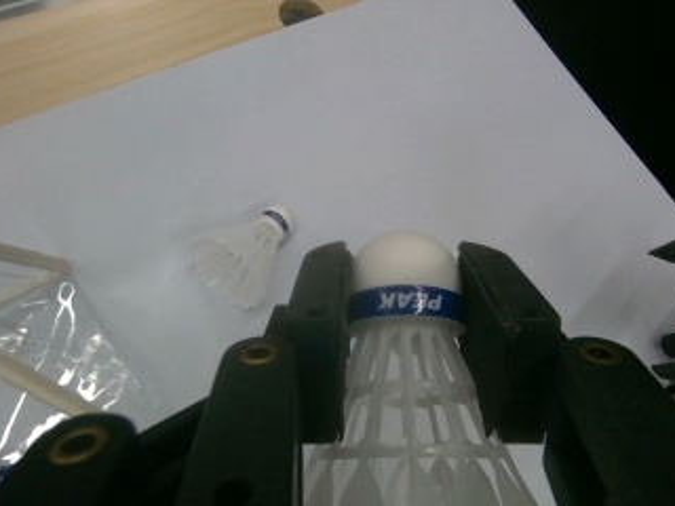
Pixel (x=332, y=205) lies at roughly 15.6 inches from the camera.
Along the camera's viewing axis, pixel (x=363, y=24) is 18.3 inches out.
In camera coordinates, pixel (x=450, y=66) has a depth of 18.9 inches.
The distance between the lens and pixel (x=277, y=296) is 14.1 inches.
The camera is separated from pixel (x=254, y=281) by 13.5 inches.
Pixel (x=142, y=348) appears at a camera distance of 12.7 inches.
